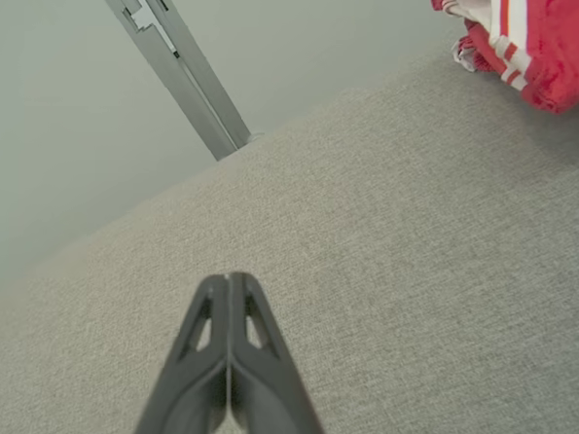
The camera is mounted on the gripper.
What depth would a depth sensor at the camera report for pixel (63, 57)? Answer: 0.651 m
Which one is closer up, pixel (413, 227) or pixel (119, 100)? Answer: Pixel (413, 227)
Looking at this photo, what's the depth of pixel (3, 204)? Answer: 0.735 m
